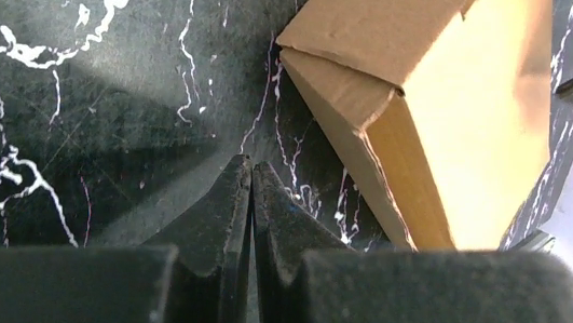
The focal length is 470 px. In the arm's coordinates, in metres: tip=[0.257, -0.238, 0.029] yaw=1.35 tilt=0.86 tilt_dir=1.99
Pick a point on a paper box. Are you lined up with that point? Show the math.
Paper box: pixel (417, 38)
Spot straight below the gripper: (221, 151)
Error right in the image: about 0.036 m
Error up in the image: about 0.042 m
Image right, in the arm's axes = (cos(yaw), sin(yaw)) = (cos(1.35), sin(1.35)) = (0.219, 0.976)
Image up, in the arm's axes = (-sin(yaw), cos(yaw)) = (-0.976, 0.219)
Move = error right * image right + error up * image up = 0.036 * (0.219, 0.976) + 0.042 * (-0.976, 0.219) = (-0.033, 0.044) m
New position = tip + move = (0.257, -0.238) + (-0.033, 0.044) = (0.224, -0.194) m
Distance to move = sqrt((-0.033)^2 + 0.044^2) = 0.055 m
Lined up (within 0.02 m)? 0.055 >= 0.02, so no
